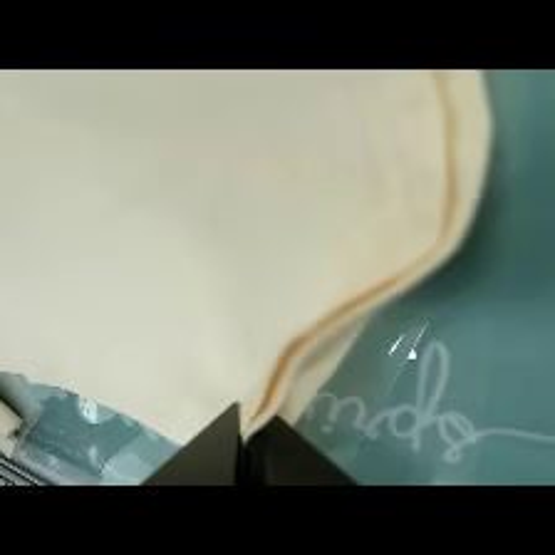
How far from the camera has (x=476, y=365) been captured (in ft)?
0.56

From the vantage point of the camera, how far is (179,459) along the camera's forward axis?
0.471ft
